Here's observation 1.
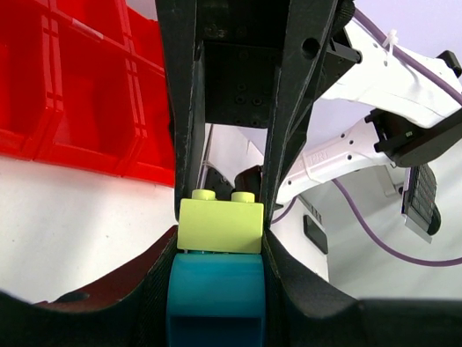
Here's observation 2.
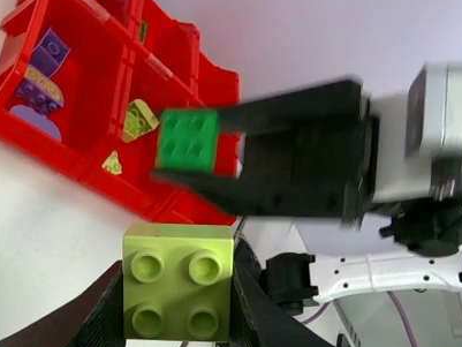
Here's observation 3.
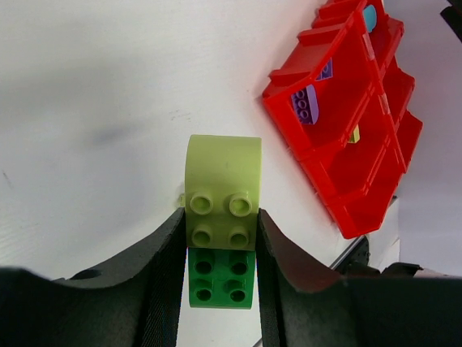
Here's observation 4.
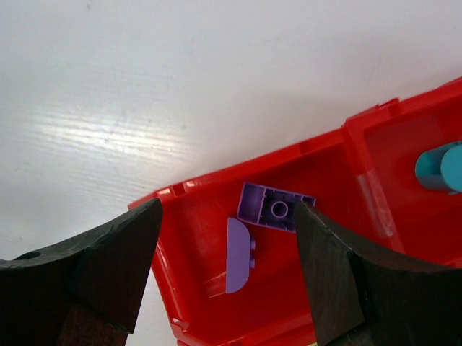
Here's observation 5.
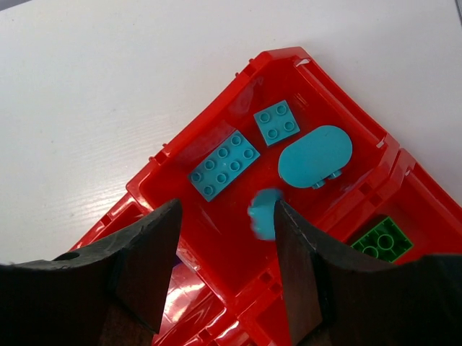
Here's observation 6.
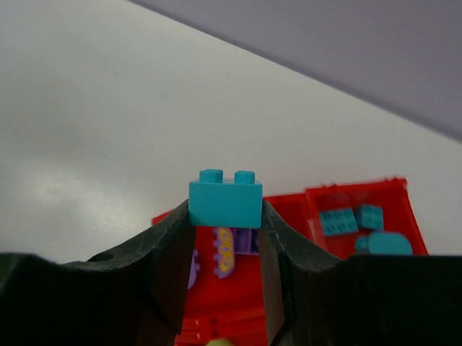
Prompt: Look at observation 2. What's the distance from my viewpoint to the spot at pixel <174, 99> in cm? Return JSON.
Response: {"answer_cm": 62.4}

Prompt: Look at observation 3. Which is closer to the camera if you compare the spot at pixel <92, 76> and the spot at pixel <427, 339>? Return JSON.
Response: {"answer": "spot at pixel <427, 339>"}

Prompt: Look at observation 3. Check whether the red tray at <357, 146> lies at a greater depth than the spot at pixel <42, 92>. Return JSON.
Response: {"answer": true}

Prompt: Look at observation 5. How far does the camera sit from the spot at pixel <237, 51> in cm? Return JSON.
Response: {"answer_cm": 27.4}

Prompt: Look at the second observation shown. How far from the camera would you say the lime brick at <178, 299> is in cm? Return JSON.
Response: {"answer_cm": 12.8}

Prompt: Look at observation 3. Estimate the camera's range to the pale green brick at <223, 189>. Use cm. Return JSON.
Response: {"answer_cm": 12.7}

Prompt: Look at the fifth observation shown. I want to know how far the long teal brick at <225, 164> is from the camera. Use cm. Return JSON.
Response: {"answer_cm": 25.1}

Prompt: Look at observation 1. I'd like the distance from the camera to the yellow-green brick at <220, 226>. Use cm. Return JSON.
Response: {"answer_cm": 12.2}

